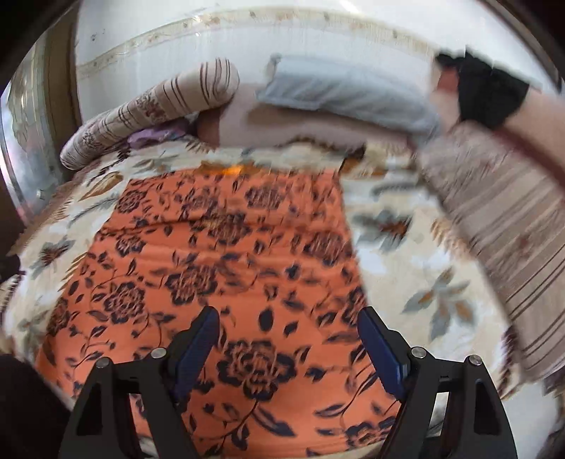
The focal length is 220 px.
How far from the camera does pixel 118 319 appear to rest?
8.28 inches

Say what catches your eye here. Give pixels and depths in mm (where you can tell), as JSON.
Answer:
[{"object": "cream leaf-print blanket", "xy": [424, 268], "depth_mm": 321}, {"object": "striped cushion", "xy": [512, 240]}]

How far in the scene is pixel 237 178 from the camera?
425 millimetres

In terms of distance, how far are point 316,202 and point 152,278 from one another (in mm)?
311

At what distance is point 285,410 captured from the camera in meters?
0.172

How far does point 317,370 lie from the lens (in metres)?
0.202

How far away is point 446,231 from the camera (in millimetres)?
397

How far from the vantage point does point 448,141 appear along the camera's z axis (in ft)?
1.643

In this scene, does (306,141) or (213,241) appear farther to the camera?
(306,141)

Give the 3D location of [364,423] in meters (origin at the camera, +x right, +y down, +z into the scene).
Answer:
(0.082, 0.181, 0.160)

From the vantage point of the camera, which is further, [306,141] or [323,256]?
[306,141]

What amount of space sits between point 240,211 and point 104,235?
27.5 centimetres

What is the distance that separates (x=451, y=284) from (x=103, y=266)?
0.595 metres

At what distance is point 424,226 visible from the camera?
40.5 cm

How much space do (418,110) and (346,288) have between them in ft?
2.004

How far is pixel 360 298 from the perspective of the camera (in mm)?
270

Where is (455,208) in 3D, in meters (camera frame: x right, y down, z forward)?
(0.422, -0.100, 0.416)

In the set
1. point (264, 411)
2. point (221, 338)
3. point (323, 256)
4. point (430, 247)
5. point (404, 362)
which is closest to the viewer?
point (404, 362)
